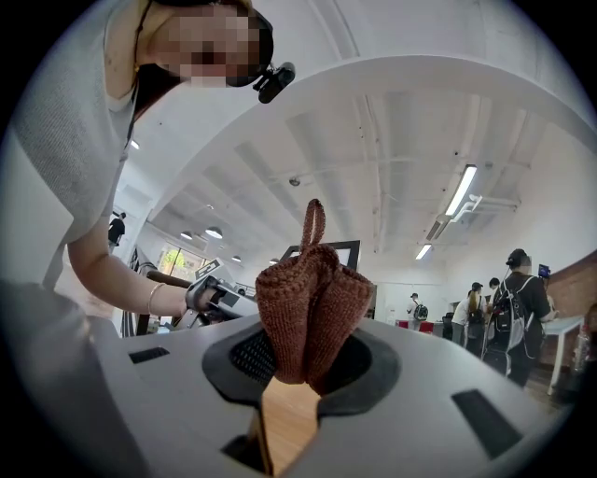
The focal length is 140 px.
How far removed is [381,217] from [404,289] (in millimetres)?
3537

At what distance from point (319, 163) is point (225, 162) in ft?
7.875

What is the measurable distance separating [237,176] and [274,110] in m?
3.238

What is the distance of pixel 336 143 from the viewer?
2219mm

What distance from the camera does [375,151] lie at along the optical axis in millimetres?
2114

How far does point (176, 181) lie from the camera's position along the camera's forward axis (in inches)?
71.45

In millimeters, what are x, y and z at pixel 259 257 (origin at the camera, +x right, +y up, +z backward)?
(-2529, -962, -8276)

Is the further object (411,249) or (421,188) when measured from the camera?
(411,249)

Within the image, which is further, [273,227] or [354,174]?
[273,227]

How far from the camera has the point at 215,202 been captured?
185.61 inches

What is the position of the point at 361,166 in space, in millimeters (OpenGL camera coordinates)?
(1199, 1502, -2529)

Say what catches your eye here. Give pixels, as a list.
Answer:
- cloth (313, 313)

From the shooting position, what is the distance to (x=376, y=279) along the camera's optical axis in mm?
5712

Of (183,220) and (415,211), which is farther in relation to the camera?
(183,220)

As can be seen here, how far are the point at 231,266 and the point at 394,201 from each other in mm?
9656

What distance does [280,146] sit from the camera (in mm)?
2517

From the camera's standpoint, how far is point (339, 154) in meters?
2.424

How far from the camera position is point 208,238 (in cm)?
682.3
